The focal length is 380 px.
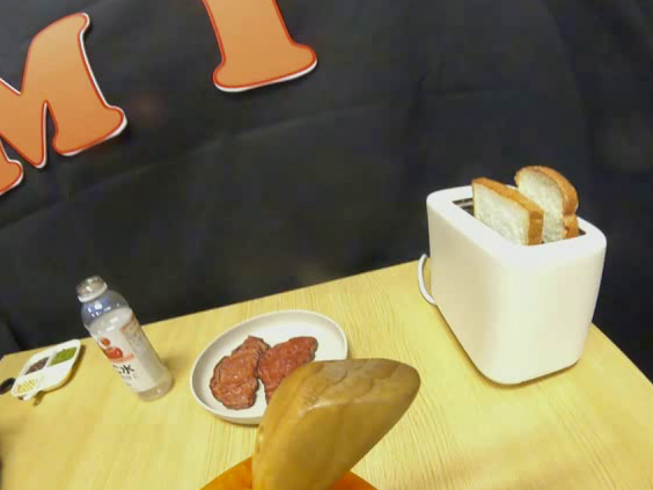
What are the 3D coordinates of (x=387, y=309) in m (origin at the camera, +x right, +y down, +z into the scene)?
(0.085, 0.100, 0.503)

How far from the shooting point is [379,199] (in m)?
0.615

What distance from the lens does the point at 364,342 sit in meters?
0.444

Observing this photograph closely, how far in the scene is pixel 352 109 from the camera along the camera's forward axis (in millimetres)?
551

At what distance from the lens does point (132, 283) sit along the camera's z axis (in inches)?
24.77

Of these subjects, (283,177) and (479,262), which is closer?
(479,262)

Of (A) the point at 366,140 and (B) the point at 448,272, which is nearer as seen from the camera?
(B) the point at 448,272

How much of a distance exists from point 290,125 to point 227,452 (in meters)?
0.509

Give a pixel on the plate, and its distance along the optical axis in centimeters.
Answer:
(217, 356), 45.2 centimeters

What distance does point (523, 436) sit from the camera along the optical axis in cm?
25.0

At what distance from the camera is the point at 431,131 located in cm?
57.3

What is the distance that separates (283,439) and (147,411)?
1.386 ft

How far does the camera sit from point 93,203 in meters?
0.560

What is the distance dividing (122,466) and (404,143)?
0.644 metres

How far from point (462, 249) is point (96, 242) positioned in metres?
0.601

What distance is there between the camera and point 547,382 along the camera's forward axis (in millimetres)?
302

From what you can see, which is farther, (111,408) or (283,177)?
(283,177)

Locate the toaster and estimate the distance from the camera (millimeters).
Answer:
(516, 291), 261 millimeters

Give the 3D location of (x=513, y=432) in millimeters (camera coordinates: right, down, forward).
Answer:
(171, 176, 258)
